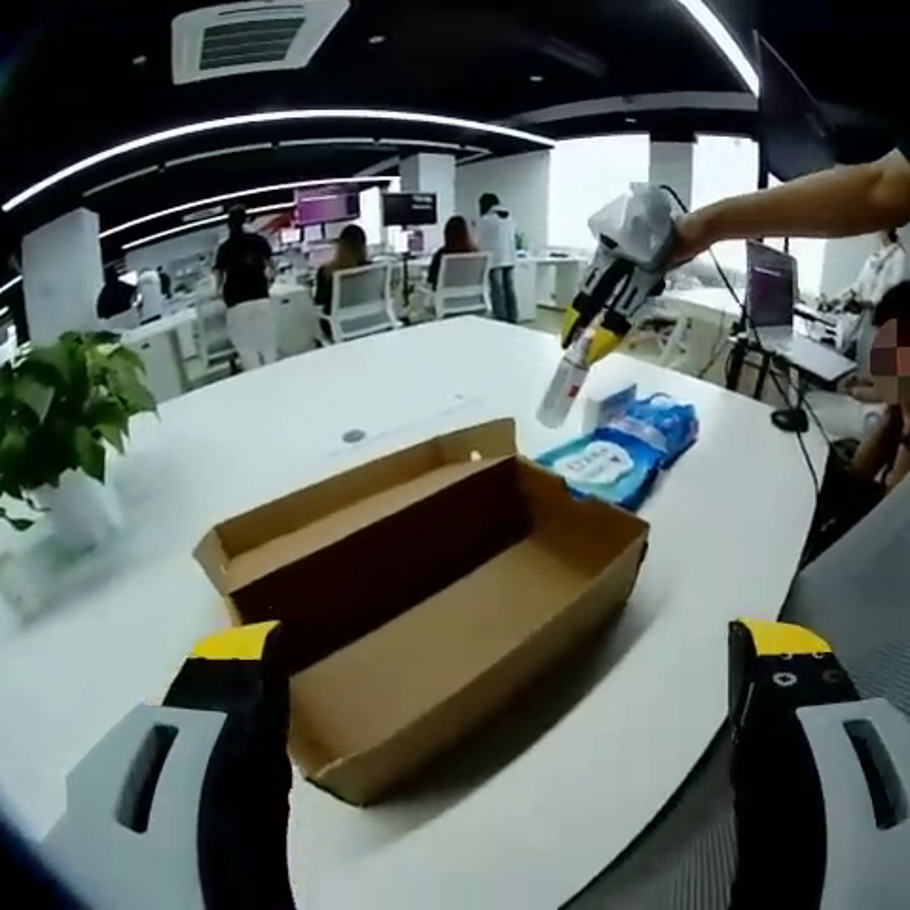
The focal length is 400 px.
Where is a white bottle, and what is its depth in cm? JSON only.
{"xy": [565, 383], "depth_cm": 43.8}
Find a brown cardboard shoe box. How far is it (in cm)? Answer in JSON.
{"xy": [440, 573], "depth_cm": 35.7}
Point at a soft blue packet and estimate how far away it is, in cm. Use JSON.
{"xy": [613, 463], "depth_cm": 47.3}
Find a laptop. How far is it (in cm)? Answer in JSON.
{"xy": [772, 270], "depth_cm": 81.4}
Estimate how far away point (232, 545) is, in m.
0.337
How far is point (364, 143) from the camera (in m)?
4.226
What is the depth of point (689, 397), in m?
0.753
